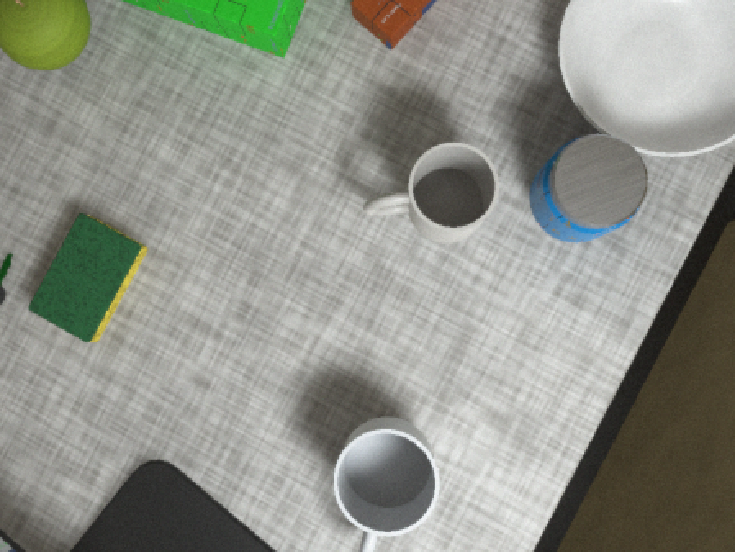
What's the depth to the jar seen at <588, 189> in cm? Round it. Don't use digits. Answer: sixty-six centimetres
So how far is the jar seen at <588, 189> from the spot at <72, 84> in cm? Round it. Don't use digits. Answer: forty-six centimetres
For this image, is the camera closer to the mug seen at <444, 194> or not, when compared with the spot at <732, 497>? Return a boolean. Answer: true
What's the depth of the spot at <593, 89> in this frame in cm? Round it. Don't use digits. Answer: seventy-five centimetres
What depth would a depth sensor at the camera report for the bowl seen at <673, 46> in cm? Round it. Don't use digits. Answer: seventy-six centimetres
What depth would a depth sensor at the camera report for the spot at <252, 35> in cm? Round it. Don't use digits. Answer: seventy-three centimetres
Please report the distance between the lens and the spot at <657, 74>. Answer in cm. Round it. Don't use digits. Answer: seventy-six centimetres
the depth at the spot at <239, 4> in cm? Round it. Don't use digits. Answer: seventy-one centimetres
